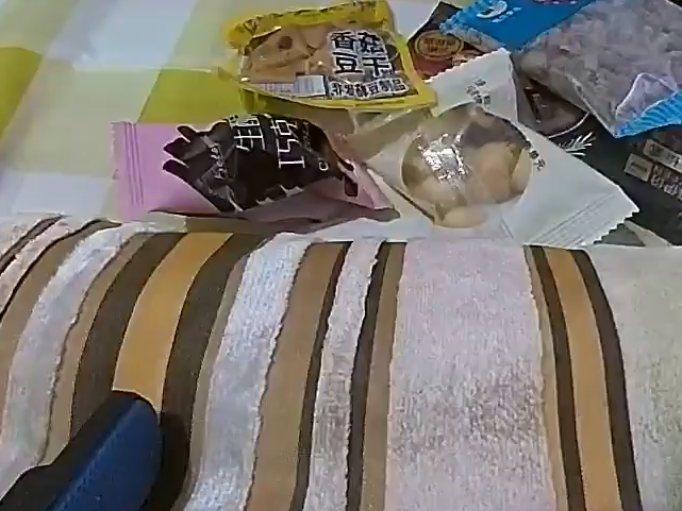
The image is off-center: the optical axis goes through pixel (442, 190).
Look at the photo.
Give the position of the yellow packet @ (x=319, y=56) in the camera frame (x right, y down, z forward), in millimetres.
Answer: -42, -56, 229
